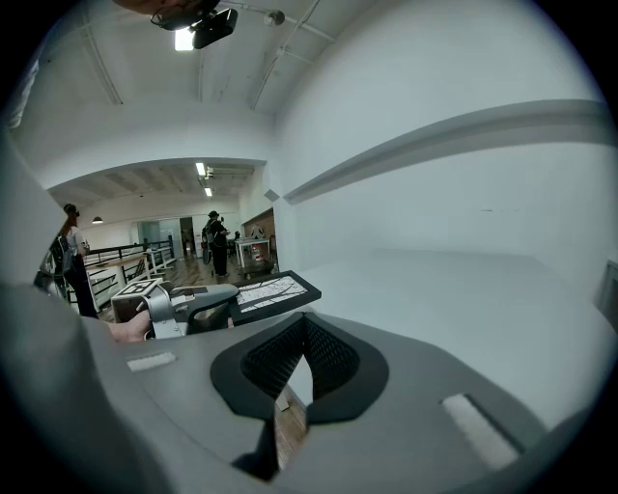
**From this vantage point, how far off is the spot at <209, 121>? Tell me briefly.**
It's about 1.54 meters away.

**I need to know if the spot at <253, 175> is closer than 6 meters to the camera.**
yep

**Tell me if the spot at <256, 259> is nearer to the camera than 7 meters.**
yep

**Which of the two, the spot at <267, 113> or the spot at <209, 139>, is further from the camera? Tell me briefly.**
The spot at <267, 113> is the farther one.

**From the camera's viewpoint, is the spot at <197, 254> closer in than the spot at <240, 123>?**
nope

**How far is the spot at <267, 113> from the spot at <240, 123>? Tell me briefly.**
Close to 0.52 meters.

